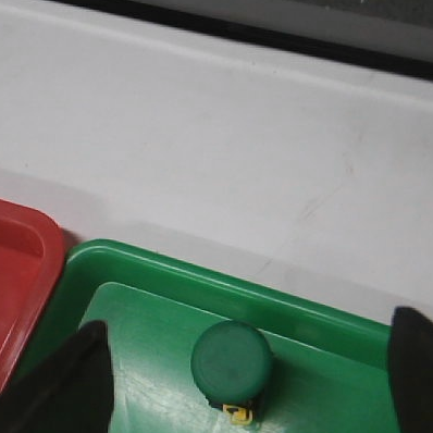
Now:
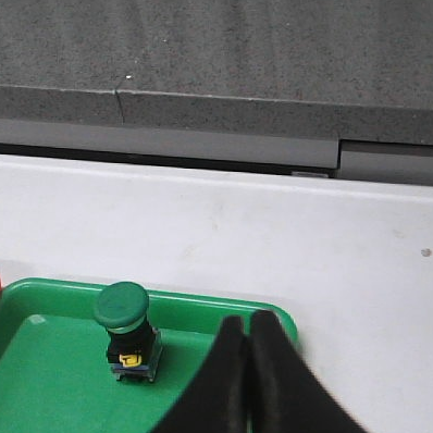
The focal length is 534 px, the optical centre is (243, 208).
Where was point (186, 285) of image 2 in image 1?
[307, 266]
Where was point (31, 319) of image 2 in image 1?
[105, 287]
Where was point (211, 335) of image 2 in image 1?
[340, 355]
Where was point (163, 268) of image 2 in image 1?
[276, 231]
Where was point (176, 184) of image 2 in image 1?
[296, 85]
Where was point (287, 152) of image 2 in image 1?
out of view
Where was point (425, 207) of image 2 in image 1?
out of view
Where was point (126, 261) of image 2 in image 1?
[225, 212]
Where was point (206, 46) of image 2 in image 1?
out of view
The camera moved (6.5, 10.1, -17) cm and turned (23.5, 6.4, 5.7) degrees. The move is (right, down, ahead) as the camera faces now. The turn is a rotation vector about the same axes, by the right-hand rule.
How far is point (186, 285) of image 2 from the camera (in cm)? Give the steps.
Match in image 1: (307, 266)
Lens distortion: small
With the camera's turn undone = (307, 266) rotated by (-23.5, -6.4, -5.7) degrees = (269, 506)
Disparity in y = 506 - 285 = 221 px
Pixels from centre = 506 - 208 = 298 px
Depth = (focal length * move down - pixels from centre * move ahead) / disparity = (534 * 10.1 - 298 * (-17)) / 221 = (5393.4 - (-5066)) / 221 = 10459.4 / 221 = 47.3 cm
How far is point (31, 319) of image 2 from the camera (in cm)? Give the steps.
Match in image 1: (105, 287)
Lens distortion: small
With the camera's turn undone = (105, 287) rotated by (-23.5, -6.4, -5.7) degrees = (31, 571)
Disparity in y = 571 - 319 = 252 px
Pixels from centre = 571 - 208 = 363 px
Depth = (focal length * move down - pixels from centre * move ahead) / disparity = (534 * 10.1 - 363 * (-17)) / 252 = (5393.4 - (-6171)) / 252 = 11564.4 / 252 = 45.9 cm
